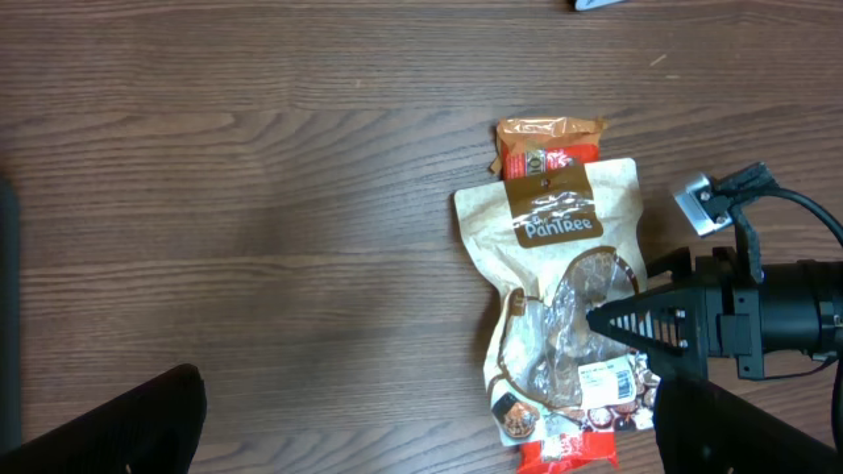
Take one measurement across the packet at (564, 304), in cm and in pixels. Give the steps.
Actual span: about 23.0 cm
Edges: (543, 174), (586, 431)
Span in the image = sqrt((586 - 543)^2 + (431 - 174)^2) = 261 px
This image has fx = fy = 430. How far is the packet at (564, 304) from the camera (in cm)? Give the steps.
Depth = focal length * actual span / span in the image = 430 * 23.0 / 261 = 37.9 cm
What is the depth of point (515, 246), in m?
0.359
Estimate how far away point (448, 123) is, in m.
0.387
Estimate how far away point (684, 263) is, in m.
0.337
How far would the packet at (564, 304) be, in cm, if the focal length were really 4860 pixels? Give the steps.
Depth = focal length * actual span / span in the image = 4860 * 23.0 / 261 = 428.3 cm
